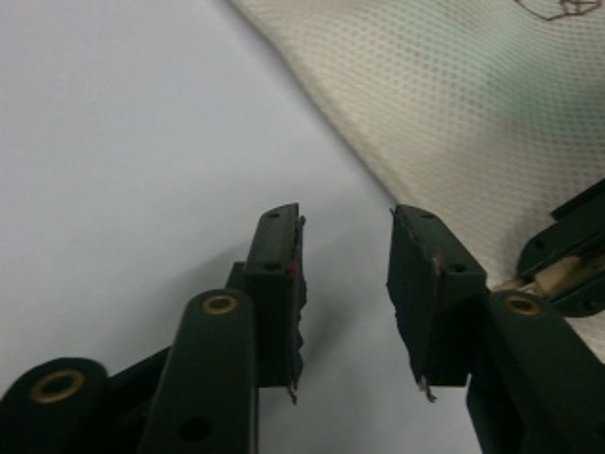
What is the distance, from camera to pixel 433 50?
7.10 inches

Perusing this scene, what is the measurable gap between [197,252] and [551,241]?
11.3 centimetres

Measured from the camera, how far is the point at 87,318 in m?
0.121

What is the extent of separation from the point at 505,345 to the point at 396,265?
0.038 metres

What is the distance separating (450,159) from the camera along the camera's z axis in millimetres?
161

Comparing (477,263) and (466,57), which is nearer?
(477,263)

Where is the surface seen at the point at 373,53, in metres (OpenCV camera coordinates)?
(0.030, -0.074, 0.174)

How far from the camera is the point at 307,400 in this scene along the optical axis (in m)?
0.117

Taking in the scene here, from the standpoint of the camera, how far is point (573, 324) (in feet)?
0.438

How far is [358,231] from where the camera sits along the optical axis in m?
0.143

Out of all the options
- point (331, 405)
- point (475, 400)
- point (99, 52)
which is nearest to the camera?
point (475, 400)

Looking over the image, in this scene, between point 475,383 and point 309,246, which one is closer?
point 475,383

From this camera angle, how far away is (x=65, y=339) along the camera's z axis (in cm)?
11.8

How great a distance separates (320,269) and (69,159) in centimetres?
9.6

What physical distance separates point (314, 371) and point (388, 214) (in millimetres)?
61

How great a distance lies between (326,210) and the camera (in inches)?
5.74

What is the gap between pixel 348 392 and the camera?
0.390 ft

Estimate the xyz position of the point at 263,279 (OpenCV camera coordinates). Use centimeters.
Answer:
(-0.7, 0.9, 7.4)

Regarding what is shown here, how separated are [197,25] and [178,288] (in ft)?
0.394

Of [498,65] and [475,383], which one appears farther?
[498,65]

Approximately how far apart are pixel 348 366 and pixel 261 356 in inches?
2.06

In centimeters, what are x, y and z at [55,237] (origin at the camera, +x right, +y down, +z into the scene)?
(-7.8, 0.3, 13.1)

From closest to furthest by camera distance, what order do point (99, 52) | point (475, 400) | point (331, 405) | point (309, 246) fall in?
point (475, 400) → point (331, 405) → point (309, 246) → point (99, 52)
